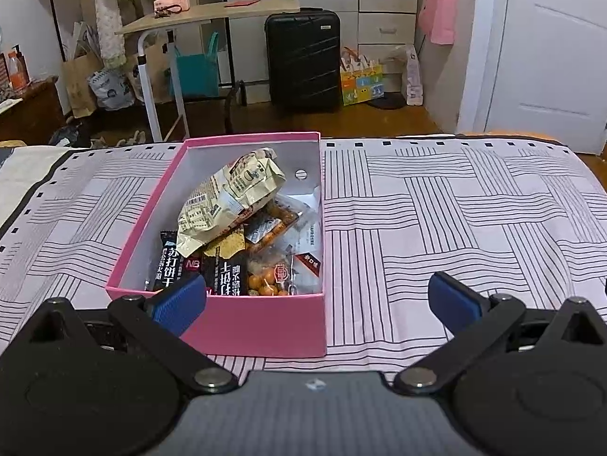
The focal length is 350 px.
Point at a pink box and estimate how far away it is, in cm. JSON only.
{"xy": [258, 327], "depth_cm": 29.3}
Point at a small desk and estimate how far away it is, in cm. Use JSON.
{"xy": [206, 17], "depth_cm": 91.5}
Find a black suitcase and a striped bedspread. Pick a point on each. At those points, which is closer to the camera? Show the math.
Black suitcase: at (305, 59), depth: about 162.4 cm
Striped bedspread: at (474, 223), depth: about 48.2 cm
Comparison: 48.2 < 162.4
Answer: striped bedspread
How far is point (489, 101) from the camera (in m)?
1.392
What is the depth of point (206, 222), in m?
0.364
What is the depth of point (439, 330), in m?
0.348
